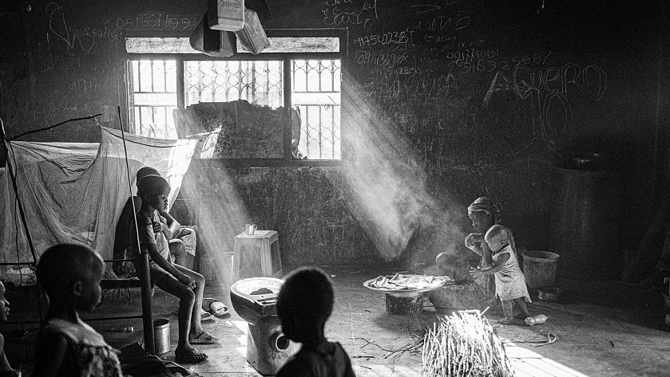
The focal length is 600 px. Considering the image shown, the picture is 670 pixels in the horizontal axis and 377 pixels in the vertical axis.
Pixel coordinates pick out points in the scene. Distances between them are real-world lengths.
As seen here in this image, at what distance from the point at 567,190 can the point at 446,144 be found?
179cm

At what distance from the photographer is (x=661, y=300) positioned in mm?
7157

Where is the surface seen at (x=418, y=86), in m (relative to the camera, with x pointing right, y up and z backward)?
(1.21, 1.48, -8.65)

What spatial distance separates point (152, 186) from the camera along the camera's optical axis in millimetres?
5110

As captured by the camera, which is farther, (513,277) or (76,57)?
(76,57)

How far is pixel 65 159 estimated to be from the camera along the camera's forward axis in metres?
6.58

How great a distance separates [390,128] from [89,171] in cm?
422

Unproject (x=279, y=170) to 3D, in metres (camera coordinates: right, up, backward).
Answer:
(-0.82, 0.27, -8.74)

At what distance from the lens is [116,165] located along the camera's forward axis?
655cm

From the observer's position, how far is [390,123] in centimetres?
874

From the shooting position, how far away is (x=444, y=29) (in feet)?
28.1

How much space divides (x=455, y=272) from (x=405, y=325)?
1.14 meters

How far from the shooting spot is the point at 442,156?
881 cm

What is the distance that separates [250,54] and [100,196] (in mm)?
3112

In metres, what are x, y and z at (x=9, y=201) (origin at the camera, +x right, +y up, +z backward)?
(-3.56, -0.14, -6.50)

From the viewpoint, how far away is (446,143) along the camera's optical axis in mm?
8794

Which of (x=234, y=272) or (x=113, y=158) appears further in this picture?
(x=234, y=272)

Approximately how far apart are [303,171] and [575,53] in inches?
169

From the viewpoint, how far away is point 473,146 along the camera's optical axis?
8790mm

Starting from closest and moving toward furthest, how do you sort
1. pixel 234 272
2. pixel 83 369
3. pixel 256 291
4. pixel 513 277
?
1. pixel 83 369
2. pixel 256 291
3. pixel 513 277
4. pixel 234 272

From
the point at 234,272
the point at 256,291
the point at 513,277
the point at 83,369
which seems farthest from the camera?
the point at 234,272

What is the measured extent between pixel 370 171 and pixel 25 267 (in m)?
4.67

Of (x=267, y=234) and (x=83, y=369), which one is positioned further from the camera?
(x=267, y=234)
